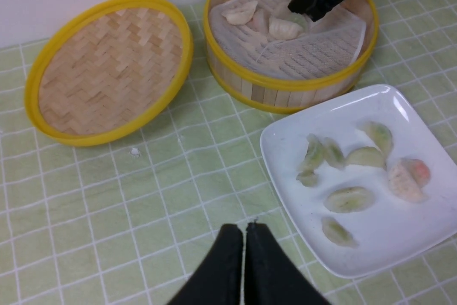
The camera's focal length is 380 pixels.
<question>Is the arm more likely to bump nearby things while moving the plate located at (x=399, y=227) than while moving the white dumpling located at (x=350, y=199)?
A) no
B) yes</question>
<answer>B)</answer>
<question>Which one is the better candidate to cover up the other by being placed over it, the white dumpling or the plate located at (x=399, y=227)?
A) the plate
B) the white dumpling</question>
<answer>A)</answer>
<question>If you were aiming the camera, would you swing it left or right to put the white dumpling dead centre?
A) left
B) right</question>
<answer>B)</answer>
